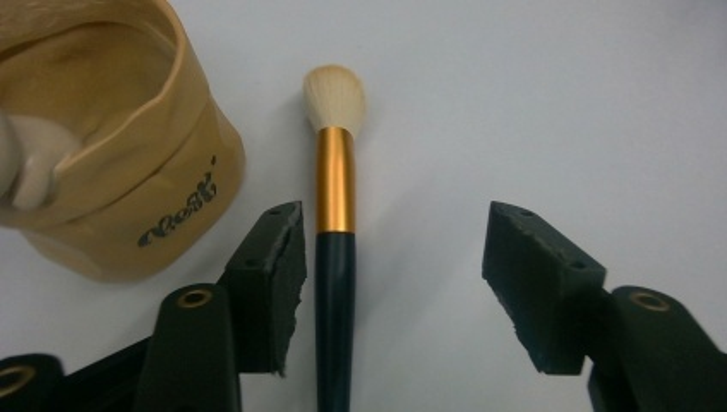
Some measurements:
What depth would a depth sensor at the camera report for the tan soft pot at (110, 163) in mm?

98 mm

Identify whichever of the point at (199, 52) and the makeup brush at (333, 225) lies farther from the camera.

the point at (199, 52)

Tell me the distance between the tan soft pot at (110, 163) and the makeup brush at (333, 225). [mm]

81 mm

The point at (107, 373) is it farther from camera than the point at (590, 194)? True or false?

false

How much is the distance from the point at (578, 342) to the point at (143, 218) in mm?

125 mm

